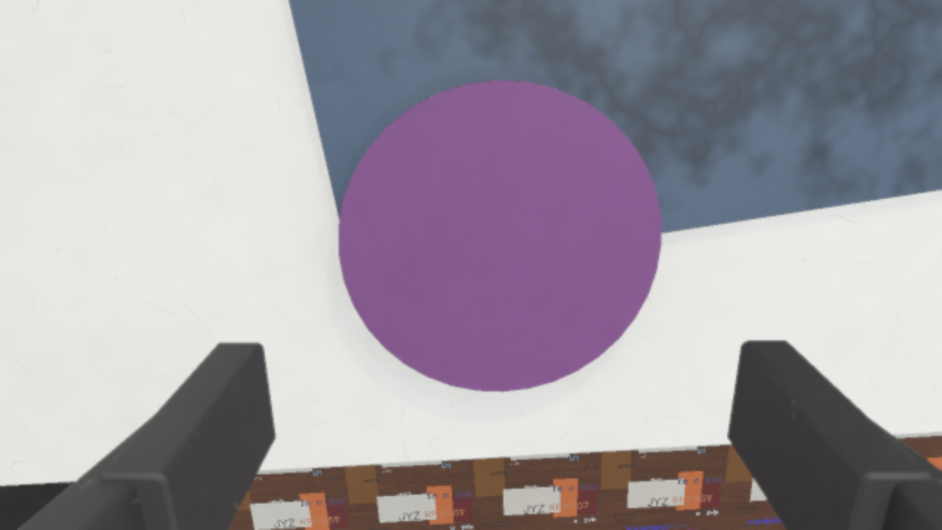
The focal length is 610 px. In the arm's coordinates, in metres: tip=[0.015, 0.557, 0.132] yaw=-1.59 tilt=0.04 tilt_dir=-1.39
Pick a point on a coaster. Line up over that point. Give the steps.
Coaster: pixel (499, 236)
Going straight down, the gripper lands at: (478, 245)
Error right in the picture ≈ 0.007 m
Error up in the picture ≈ 0.003 m
Picture right, in the arm's axes = (cos(yaw), sin(yaw)) = (cos(-1.59), sin(-1.59)) = (-0.019, -1.000)
Picture up, in the arm's axes = (-sin(yaw), cos(yaw)) = (1.000, -0.019)
Move = error right * picture right + error up * picture up = 0.007 * (-0.019, -1.000) + 0.003 * (1.000, -0.019) = (0.003, -0.007) m
New position = tip + move = (0.015, 0.557) + (0.003, -0.007) = (0.018, 0.550) m
Length of the move = sqrt(0.003^2 + (-0.007)^2) = 0.008 m
Already lined up (within 0.02 m)? 0.008 < 0.02, so yes
